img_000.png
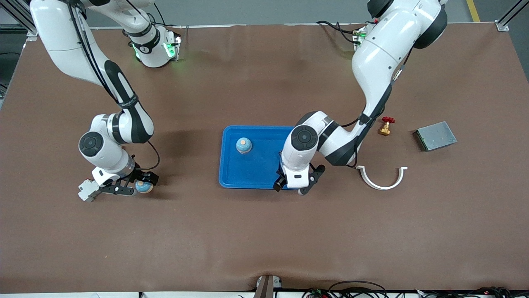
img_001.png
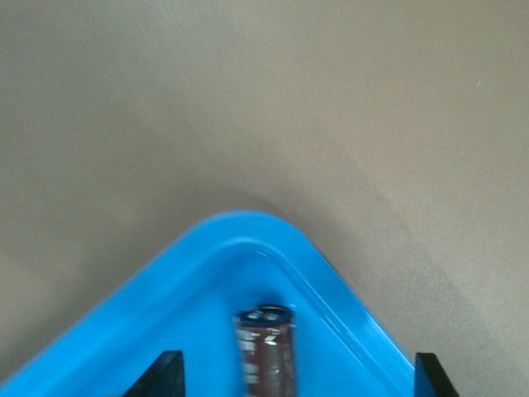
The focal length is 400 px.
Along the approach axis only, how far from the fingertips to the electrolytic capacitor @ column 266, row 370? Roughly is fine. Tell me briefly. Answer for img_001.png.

2 centimeters forward.

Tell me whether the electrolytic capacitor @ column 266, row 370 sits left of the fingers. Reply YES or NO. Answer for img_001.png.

YES

